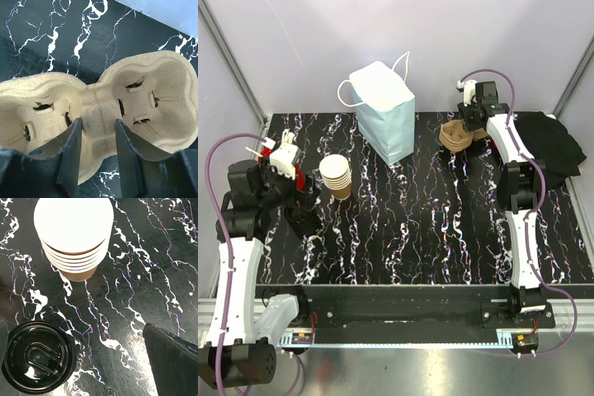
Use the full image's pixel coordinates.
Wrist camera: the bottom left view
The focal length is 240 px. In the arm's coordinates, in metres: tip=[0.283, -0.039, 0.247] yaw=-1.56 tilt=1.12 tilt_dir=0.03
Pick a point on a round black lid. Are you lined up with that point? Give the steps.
Round black lid: at (38, 357)
Going straight down, the gripper lands at: (83, 347)
Offset right in the image ≈ -0.057 m
Offset up in the image ≈ -0.017 m
Image right, in the arm's axes = (cos(yaw), sin(yaw)) = (cos(-1.56), sin(-1.56)) = (0.011, -1.000)
Image up, in the arm's axes = (-sin(yaw), cos(yaw)) = (1.000, 0.011)
Move = offset right × image right + offset up × image up = -0.057 × (0.011, -1.000) + (-0.017) × (1.000, 0.011) = (-0.018, 0.057) m
Target = tip + move = (0.283, -0.039) + (-0.018, 0.057) = (0.265, 0.018) m
Length of the move = √((-0.018)² + 0.057²) = 0.060 m
Lined up (within 0.02 m)? 0.060 ≥ 0.02, so no
